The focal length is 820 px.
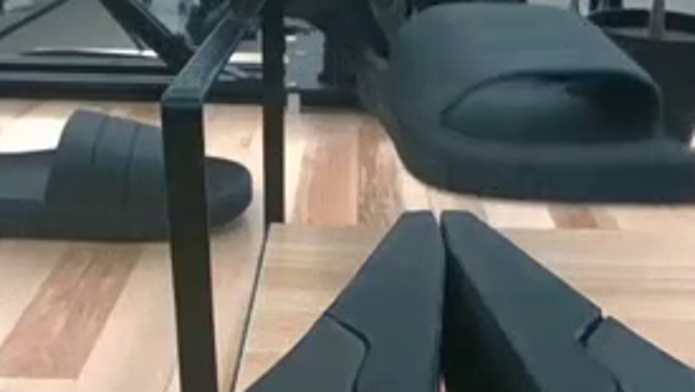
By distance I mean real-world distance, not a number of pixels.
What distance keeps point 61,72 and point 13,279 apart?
0.367 m

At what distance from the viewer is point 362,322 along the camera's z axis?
0.244 ft

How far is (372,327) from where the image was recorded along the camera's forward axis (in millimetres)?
73

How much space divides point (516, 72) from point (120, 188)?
28.8 centimetres

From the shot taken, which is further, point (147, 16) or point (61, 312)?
point (147, 16)

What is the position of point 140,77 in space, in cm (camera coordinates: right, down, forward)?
(-19.6, -11.3, 77.5)

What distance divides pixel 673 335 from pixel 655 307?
0.80 inches

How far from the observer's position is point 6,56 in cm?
80.1

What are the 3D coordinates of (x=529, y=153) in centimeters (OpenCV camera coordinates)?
(6.6, -1.6, 29.6)

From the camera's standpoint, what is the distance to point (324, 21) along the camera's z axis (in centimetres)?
46.2

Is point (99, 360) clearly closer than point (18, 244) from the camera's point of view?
Yes

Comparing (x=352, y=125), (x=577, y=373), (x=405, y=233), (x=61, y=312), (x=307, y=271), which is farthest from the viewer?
(x=352, y=125)

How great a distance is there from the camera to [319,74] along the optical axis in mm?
765

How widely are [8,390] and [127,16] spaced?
427 mm

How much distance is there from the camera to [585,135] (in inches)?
11.89

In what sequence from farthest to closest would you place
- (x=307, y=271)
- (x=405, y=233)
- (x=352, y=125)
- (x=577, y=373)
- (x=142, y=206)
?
(x=352, y=125), (x=142, y=206), (x=307, y=271), (x=405, y=233), (x=577, y=373)

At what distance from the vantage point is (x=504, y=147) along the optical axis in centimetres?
29.8

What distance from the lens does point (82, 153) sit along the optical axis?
51.0 cm

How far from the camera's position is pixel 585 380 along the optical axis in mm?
64

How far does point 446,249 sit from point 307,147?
0.571 m

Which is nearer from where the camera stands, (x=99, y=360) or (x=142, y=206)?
(x=99, y=360)

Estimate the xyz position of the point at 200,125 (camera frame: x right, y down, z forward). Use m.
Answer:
(-0.038, -0.019, 0.212)

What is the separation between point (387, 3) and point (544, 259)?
0.534ft
